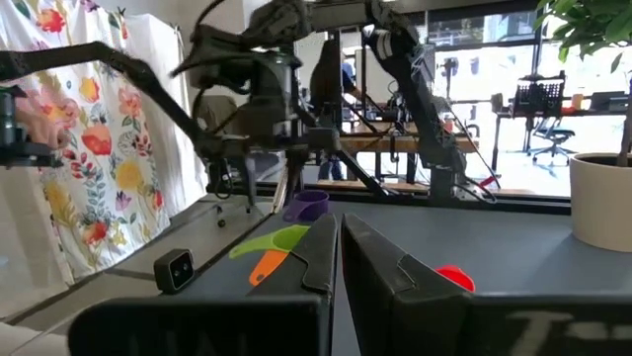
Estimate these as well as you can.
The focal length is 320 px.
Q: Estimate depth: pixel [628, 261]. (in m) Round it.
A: Approx. 0.48 m.
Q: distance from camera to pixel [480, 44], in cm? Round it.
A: Approx. 376 cm.
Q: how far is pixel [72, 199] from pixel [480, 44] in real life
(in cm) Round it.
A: Approx. 434 cm.
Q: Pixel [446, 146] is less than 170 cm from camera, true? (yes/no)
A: Yes.
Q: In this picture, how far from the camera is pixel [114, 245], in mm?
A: Approx. 2594 mm.
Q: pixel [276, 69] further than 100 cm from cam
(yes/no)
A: No.
